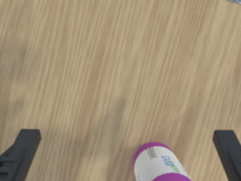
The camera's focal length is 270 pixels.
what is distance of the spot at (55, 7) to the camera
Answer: It's about 0.262 m away.
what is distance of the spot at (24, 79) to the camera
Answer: It's about 0.269 m away.
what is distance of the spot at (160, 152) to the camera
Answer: It's about 0.252 m away.
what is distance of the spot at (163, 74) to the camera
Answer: It's about 0.276 m away.
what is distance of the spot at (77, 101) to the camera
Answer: It's about 0.275 m away.
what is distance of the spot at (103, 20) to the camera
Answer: It's about 0.266 m away.
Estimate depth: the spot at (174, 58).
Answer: 0.274 m or so.
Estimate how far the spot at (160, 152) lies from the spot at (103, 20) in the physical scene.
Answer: Estimated: 0.141 m.
